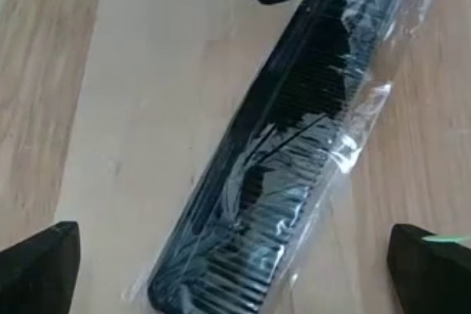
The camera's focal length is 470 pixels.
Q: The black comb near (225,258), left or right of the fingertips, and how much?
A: left by 0.2 centimeters
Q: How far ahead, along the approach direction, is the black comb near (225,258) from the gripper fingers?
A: ~0.9 centimeters
